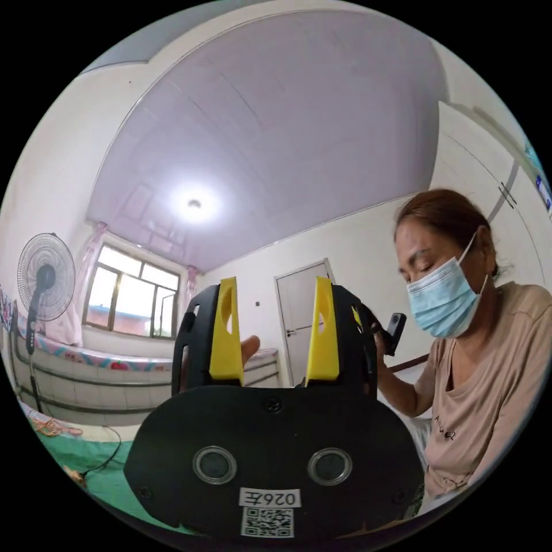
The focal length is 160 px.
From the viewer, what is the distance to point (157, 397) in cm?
104.9

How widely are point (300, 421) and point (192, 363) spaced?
2.09 inches

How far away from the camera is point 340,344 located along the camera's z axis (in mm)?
73

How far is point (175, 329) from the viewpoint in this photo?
11.680 feet

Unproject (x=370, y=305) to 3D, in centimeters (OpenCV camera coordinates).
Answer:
(160.1, 40.8, 255.8)

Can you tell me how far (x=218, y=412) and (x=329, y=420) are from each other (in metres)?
0.038

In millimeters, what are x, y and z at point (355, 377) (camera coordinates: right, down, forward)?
(34, 43, 60)

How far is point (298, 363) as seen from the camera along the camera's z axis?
9.461 ft

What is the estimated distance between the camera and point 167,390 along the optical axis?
1.177m

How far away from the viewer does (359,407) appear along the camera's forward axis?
1.71 inches

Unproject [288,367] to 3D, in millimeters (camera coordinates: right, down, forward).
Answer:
(194, 1698, 2938)

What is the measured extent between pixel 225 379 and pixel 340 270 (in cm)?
326.7

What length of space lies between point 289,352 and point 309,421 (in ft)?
10.795

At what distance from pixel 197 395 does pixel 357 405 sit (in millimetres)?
59

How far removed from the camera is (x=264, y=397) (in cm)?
4.9

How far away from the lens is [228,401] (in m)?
0.046

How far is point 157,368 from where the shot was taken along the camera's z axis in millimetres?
1186
